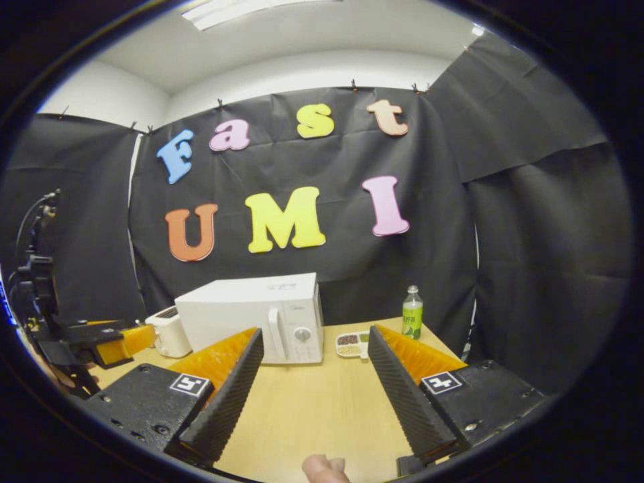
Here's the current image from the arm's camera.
the point at (425, 287) camera distance	89.1 centimetres
range to the point at (435, 164)	87.5 centimetres
the point at (261, 103) depth estimate	92.8 centimetres
the point at (397, 132) camera depth	89.5 centimetres
distance from the point at (435, 164) to the point at (261, 103)	99.3 centimetres
real distance the point at (300, 135) to the point at (397, 132)	48.6 centimetres
